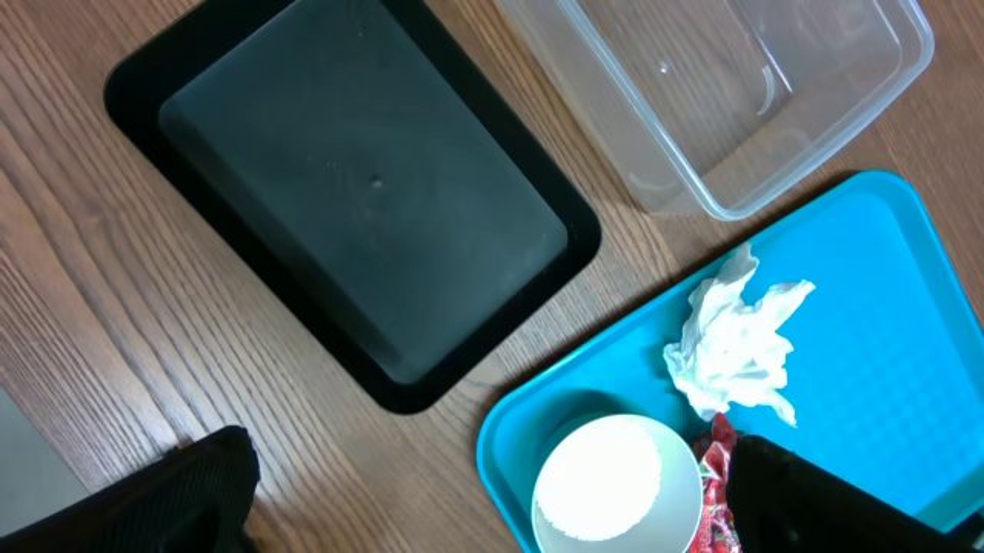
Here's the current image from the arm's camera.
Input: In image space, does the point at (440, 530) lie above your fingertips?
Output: no
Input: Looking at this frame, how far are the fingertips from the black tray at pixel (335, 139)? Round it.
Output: approx. 30 cm
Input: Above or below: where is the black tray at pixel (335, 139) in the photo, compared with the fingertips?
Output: above
